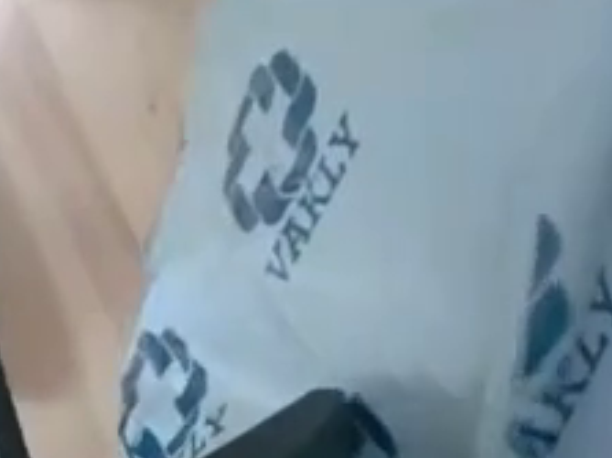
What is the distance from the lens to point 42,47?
12.99 inches

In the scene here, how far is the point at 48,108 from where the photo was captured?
31.7 centimetres

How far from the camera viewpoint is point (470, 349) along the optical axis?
0.091m

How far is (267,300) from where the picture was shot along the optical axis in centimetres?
11.9

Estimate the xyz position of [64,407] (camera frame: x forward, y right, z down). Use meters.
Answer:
(0.274, -0.067, 0.052)

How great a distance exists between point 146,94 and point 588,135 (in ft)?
0.624

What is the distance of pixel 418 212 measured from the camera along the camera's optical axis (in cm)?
10.1

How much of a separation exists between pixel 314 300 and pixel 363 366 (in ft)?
0.041

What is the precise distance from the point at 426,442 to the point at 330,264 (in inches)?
1.06

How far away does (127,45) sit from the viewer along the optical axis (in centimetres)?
27.3

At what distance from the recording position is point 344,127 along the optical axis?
112 millimetres

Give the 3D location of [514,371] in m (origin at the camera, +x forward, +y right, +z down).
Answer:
(0.082, 0.020, 0.013)

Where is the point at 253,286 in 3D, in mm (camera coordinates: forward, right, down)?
(121, -6, 8)

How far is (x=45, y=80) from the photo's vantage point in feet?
1.061

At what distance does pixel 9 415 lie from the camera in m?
0.318

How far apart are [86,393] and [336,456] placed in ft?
0.608
